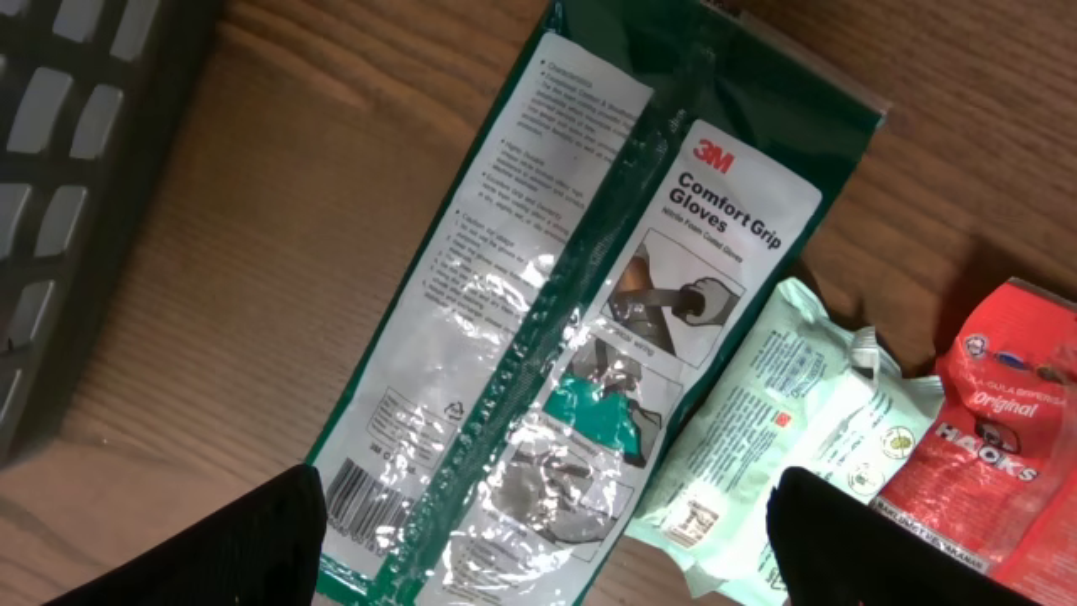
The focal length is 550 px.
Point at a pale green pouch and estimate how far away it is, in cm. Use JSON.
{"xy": [813, 406], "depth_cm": 21.3}
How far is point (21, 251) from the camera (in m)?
0.177
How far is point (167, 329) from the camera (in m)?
0.245
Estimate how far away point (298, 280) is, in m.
0.240
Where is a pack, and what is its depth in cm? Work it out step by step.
Pixel: (663, 157)
Opposite edges: (425, 239), (688, 406)
Span in the image = sqrt((688 - 425)**2 + (406 - 239)**2) = 312 px
Real span ~ 12.7 cm
Depth = focal length * real span / span in the image = 550 * 12.7 / 312 = 22.4 cm
